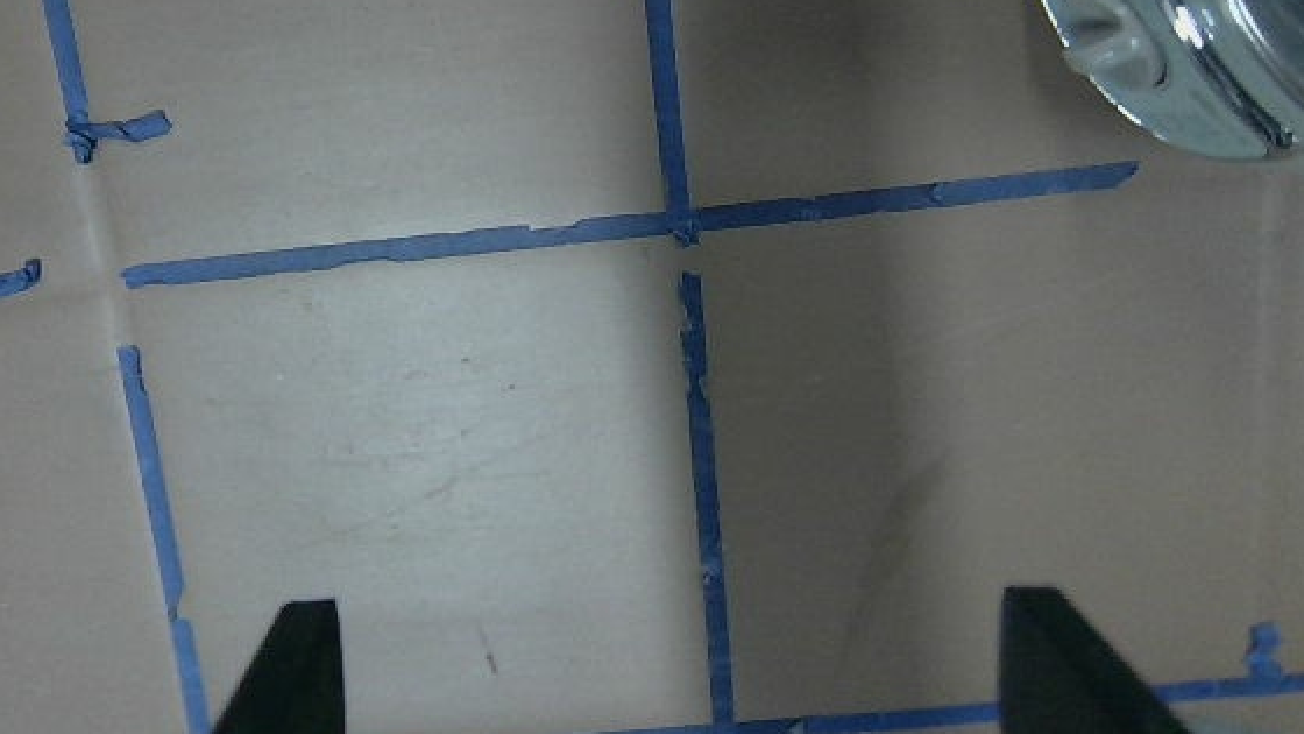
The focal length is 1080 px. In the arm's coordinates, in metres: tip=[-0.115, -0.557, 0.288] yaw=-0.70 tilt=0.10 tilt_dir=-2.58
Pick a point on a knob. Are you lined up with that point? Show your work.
Knob: pixel (1114, 50)
Going straight down, the gripper lands at: (629, 235)
Error right in the picture ≈ 0.153 m
Error up in the picture ≈ 0.076 m
Picture right, in the arm's axes = (cos(yaw), sin(yaw)) = (cos(-0.70), sin(-0.70)) = (0.765, -0.644)
Picture up, in the arm's axes = (-sin(yaw), cos(yaw)) = (0.644, 0.765)
Move = error right × picture right + error up × picture up = 0.153 × (0.765, -0.644) + 0.076 × (0.644, 0.765) = (0.166, -0.040) m
Goal = tip + move = (-0.115, -0.557) + (0.166, -0.040) = (0.051, -0.597) m
Distance to move = √(0.166² + (-0.040)²) = 0.171 m
Lined up (within 0.02 m)? 0.171 ≥ 0.02, so no
